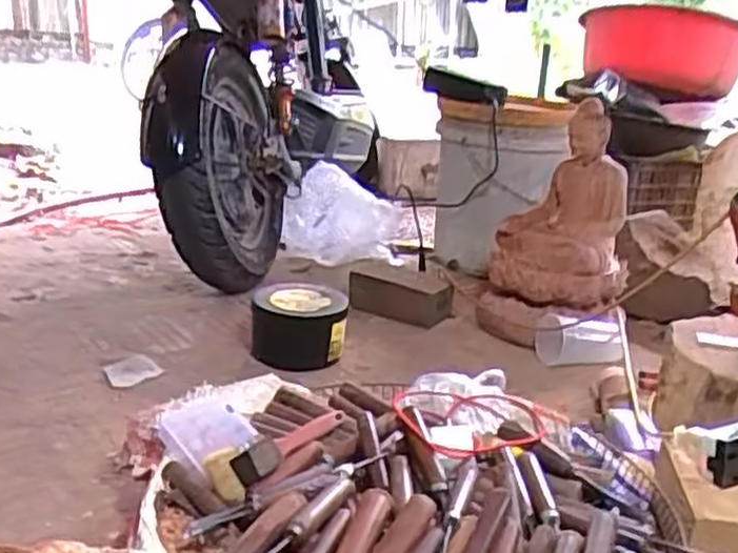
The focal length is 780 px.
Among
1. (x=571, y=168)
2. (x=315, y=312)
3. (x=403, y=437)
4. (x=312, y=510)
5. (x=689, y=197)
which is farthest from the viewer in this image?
(x=689, y=197)

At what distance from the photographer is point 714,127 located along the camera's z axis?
6.570ft

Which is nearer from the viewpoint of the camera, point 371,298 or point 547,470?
point 547,470

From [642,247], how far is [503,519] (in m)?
0.993

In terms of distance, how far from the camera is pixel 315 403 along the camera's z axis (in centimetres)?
87.0

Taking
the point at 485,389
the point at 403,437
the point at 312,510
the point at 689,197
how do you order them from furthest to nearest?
1. the point at 689,197
2. the point at 485,389
3. the point at 403,437
4. the point at 312,510

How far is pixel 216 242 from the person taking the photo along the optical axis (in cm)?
131.7

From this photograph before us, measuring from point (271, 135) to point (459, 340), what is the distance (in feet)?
1.823

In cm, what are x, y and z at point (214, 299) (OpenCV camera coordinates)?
(-29.2, 4.3, 146.6)

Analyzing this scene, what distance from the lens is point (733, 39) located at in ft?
7.535

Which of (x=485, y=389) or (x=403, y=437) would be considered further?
(x=485, y=389)

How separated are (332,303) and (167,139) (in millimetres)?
447

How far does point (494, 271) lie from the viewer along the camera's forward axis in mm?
1362

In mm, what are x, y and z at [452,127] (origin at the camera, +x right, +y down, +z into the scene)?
(179, -321, 1689)

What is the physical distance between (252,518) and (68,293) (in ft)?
3.184

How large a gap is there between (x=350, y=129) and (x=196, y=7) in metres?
0.507

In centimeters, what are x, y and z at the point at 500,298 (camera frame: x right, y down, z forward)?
(23.2, 3.8, 138.3)

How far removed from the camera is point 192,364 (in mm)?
1206

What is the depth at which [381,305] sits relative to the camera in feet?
4.524

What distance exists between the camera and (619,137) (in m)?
1.917

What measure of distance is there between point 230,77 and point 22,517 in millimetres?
991

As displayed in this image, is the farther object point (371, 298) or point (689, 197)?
point (689, 197)

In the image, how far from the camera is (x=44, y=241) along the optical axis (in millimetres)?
1882
